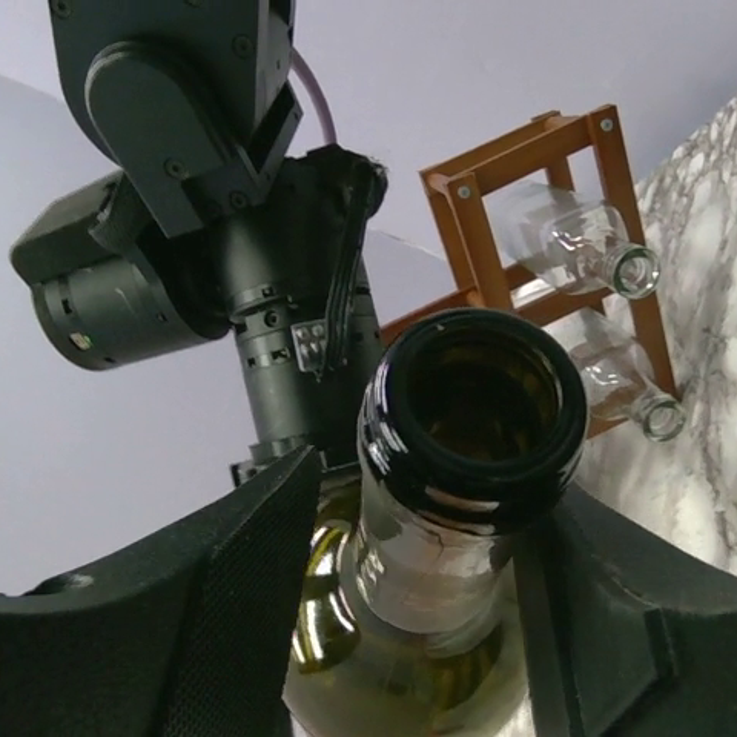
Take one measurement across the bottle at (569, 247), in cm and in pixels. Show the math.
Physical size ~ 6.3 cm
Edge pixels: (556, 289), (585, 200)
Size in pixels = sqrt((585 - 556)**2 + (289 - 200)**2) = 94 px
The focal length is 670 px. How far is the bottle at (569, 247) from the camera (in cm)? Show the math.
Distance = focal length * physical size / size in pixels = 670 * 6.3 / 94 = 44.9 cm
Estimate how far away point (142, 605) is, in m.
0.07
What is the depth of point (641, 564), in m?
0.08
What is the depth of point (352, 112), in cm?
76.1
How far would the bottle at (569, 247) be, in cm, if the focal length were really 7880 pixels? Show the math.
Distance = focal length * physical size / size in pixels = 7880 * 6.3 / 94 = 528.1 cm
